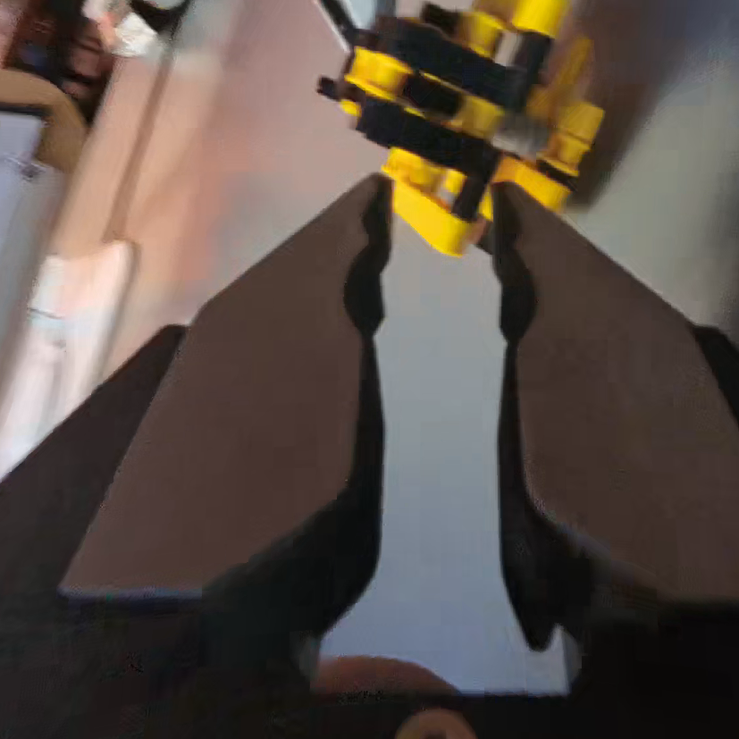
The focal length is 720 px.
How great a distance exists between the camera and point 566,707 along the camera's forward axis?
2.22 inches

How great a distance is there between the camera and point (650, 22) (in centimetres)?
16.5

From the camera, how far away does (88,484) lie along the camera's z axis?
8.0 cm

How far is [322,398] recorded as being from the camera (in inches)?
3.40

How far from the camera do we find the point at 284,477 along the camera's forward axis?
0.257 feet

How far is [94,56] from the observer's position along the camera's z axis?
4.042 meters
